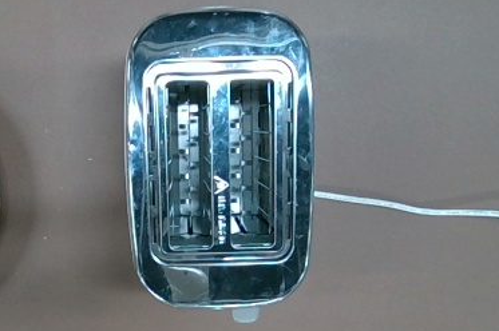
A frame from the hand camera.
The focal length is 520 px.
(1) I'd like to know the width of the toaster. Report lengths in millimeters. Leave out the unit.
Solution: 155
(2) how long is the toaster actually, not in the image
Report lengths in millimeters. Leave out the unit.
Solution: 247
